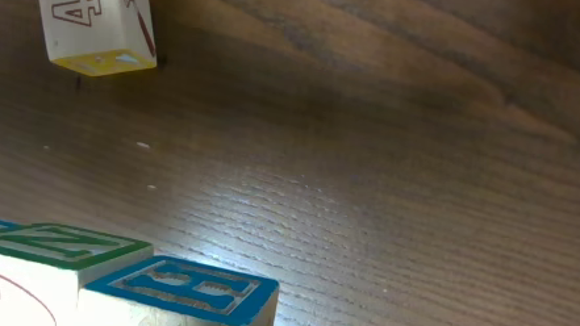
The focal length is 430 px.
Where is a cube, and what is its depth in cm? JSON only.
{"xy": [95, 16], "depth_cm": 14.1}
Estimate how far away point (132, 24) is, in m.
0.149
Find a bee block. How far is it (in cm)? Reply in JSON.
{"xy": [176, 314], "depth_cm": 7.7}
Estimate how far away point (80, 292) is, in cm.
8.0
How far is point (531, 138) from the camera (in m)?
0.161
